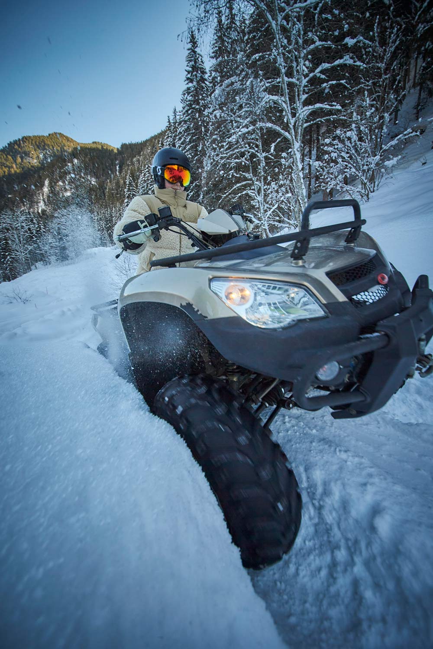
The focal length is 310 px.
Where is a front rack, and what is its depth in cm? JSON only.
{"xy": [278, 239], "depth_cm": 98.6}
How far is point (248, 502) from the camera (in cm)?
83.9
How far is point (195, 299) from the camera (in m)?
0.99
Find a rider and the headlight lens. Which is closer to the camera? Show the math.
Rider: pixel (163, 194), depth ≈ 207.7 cm
Headlight lens: pixel (267, 302), depth ≈ 90.9 cm
Depths: 90.9 < 207.7
Answer: headlight lens
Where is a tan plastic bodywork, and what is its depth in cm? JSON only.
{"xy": [259, 268], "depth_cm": 96.0}
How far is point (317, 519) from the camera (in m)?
0.96
